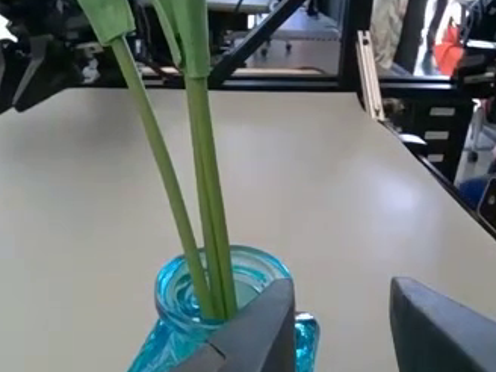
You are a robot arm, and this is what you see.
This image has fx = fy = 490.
In the tool frame, the green stem at (x=120, y=49) is offset from the fingertips by 0.066 metres left, 0.054 metres up and 0.067 metres forward.
In the tool frame, the blue vase is offset from the fingertips by 0.049 metres left, 0.027 metres down and 0.045 metres forward.
